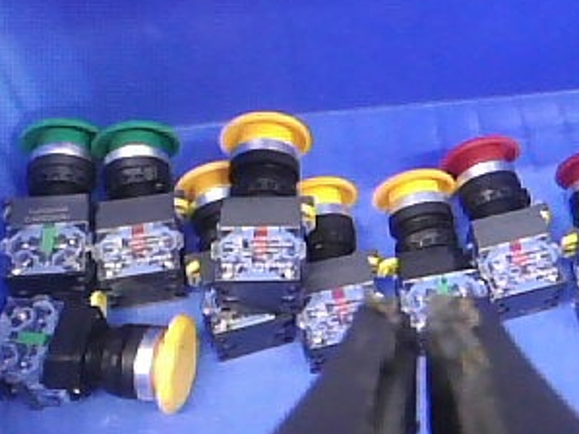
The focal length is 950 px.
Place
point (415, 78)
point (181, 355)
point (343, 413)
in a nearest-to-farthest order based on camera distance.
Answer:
point (343, 413), point (181, 355), point (415, 78)

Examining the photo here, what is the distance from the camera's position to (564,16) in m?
0.425

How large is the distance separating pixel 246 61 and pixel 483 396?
1.193 feet

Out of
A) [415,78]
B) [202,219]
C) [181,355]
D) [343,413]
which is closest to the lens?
[343,413]

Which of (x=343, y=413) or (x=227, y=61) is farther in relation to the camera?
(x=227, y=61)

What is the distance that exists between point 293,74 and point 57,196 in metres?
0.117

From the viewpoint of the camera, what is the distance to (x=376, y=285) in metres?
0.401

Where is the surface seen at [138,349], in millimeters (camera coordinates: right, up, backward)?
(-57, -51, -387)

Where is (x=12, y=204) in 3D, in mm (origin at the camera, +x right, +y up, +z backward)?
(-115, 6, -425)

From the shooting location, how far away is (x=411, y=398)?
9.8cm

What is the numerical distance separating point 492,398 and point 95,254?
1.110ft

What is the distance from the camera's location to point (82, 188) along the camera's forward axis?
1.412 ft

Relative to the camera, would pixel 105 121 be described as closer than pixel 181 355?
No

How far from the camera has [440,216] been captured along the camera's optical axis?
0.411 metres

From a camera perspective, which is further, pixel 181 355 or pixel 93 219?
pixel 93 219

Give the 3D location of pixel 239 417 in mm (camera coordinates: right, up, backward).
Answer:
(-19, -80, -399)

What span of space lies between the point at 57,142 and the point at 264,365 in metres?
0.134

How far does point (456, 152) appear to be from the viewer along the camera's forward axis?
1.387 ft

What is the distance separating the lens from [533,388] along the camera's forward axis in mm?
88

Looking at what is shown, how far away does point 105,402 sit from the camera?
0.404 meters

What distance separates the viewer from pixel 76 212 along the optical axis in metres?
0.421
